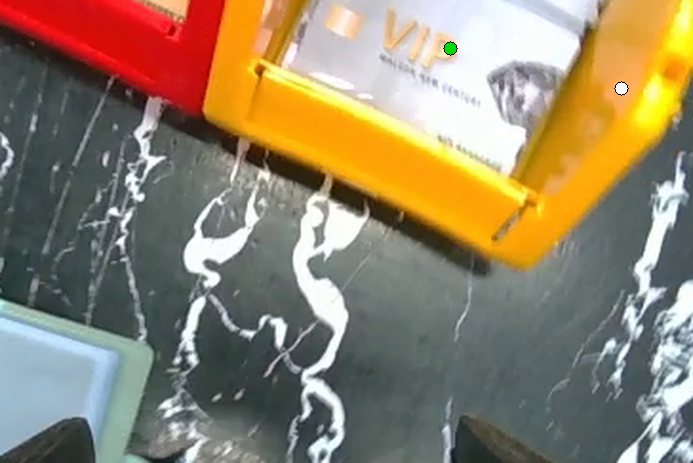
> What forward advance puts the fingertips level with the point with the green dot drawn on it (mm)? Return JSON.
{"value_mm": 156}
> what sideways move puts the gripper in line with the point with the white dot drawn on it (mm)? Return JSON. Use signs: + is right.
{"right_mm": 97}
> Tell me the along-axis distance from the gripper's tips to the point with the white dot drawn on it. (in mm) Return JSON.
{"value_mm": 107}
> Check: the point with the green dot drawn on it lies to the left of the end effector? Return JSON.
{"value": false}
